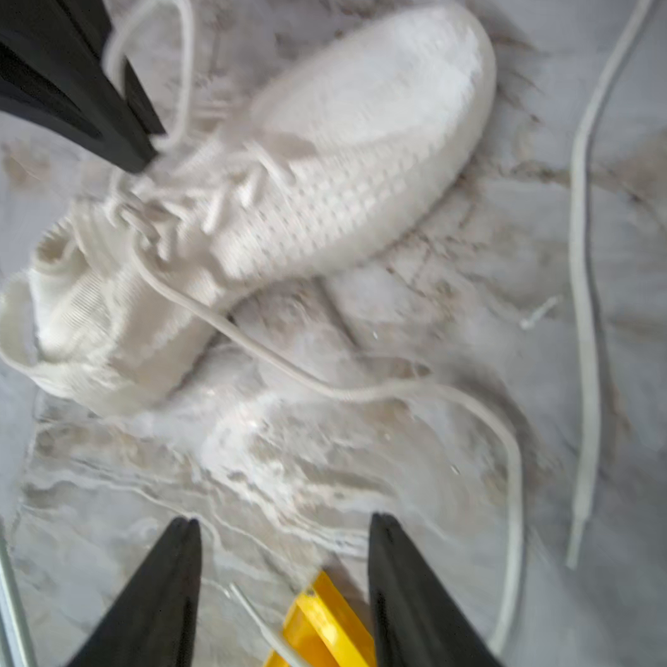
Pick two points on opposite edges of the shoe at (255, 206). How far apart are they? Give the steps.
True size ≈ 22.4 cm
Endpoints: (17, 369), (491, 47)
Apparent size = √((491 − 17)² + (369 − 47)²) = 573 px
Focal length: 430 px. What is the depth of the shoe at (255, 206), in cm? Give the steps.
Depth = focal length × true size / apparent size = 430 × 22.4 / 573 = 16.8 cm
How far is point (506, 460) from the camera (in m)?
0.163
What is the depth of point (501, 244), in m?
0.173
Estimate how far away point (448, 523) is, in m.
0.167
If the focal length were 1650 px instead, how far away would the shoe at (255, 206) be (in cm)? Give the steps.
Depth = focal length × true size / apparent size = 1650 × 22.4 / 573 = 64.5 cm
